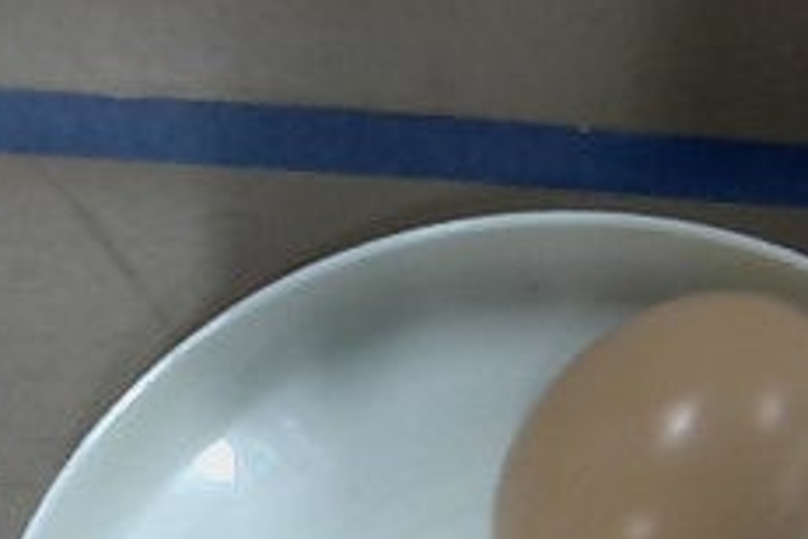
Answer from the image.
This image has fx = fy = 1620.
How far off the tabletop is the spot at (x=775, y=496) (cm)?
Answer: 2.2 centimetres
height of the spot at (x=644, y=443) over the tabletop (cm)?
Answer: 3.0 centimetres
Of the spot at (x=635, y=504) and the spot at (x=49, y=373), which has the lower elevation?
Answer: the spot at (x=49, y=373)
